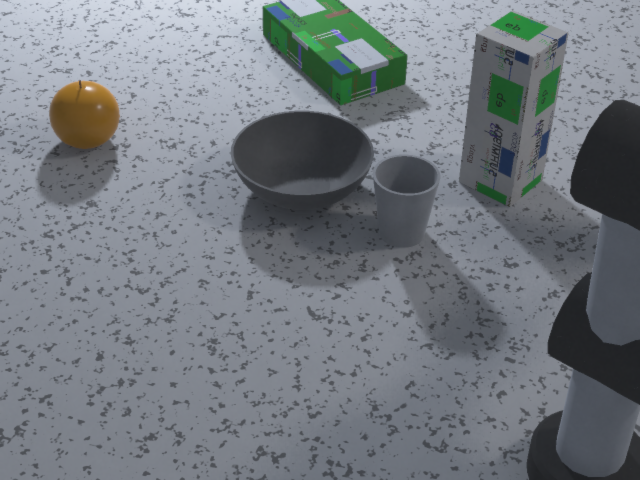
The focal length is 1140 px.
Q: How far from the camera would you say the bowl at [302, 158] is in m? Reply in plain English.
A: Close to 1.4 m.
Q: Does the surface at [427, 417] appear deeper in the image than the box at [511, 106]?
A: no
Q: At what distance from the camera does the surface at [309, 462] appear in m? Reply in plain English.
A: Around 1.0 m.
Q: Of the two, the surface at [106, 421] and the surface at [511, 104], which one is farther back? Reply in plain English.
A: Farther: the surface at [511, 104]
